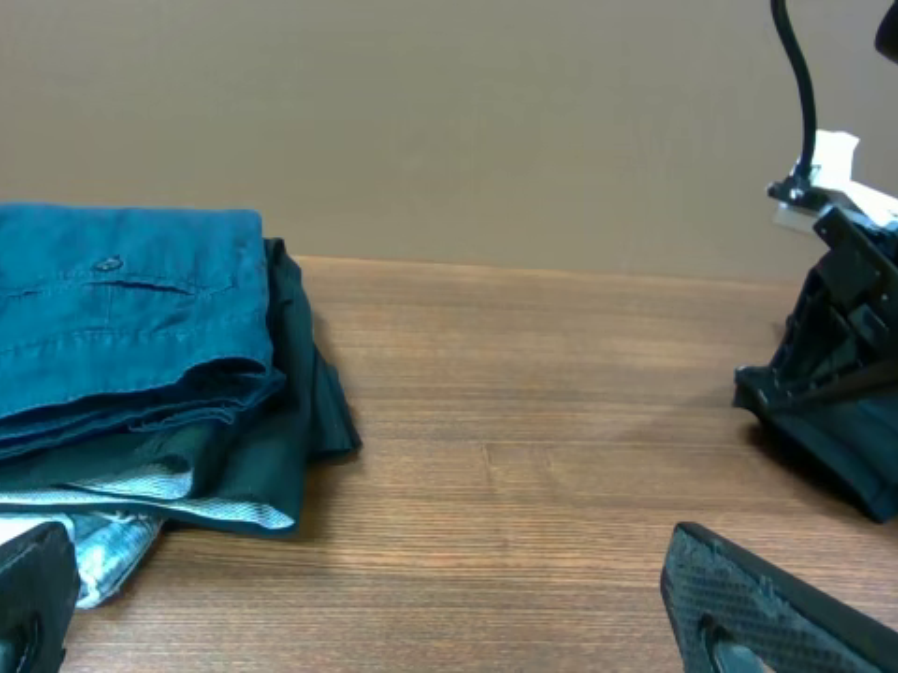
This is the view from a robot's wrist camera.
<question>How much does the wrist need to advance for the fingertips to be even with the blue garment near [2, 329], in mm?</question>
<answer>The blue garment near [2, 329]: 197mm.</answer>
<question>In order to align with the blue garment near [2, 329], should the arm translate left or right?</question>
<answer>For the blue garment near [2, 329], it's left.</answer>
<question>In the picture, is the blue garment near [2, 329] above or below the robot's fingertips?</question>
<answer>The blue garment near [2, 329] appears above the robot's fingertips in the picture.</answer>
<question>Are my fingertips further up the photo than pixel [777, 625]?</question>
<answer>Yes.</answer>
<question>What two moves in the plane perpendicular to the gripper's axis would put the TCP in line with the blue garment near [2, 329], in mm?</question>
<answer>It's 183mm left and 55mm down in the gripper's frame.</answer>
